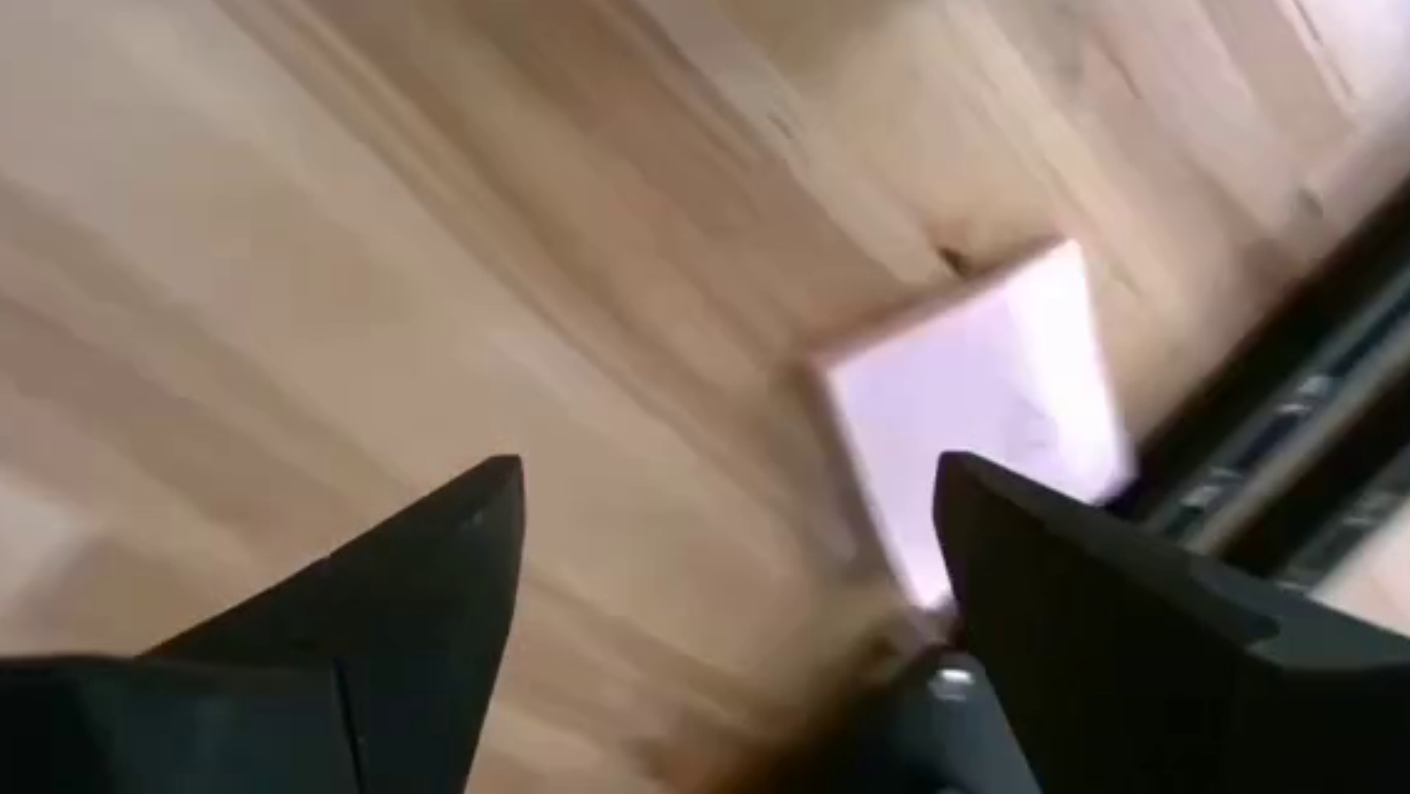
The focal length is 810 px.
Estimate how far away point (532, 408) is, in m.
0.193
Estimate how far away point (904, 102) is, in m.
0.192
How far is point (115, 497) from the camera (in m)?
0.178
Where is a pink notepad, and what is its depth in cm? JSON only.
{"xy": [976, 375], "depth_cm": 21.7}
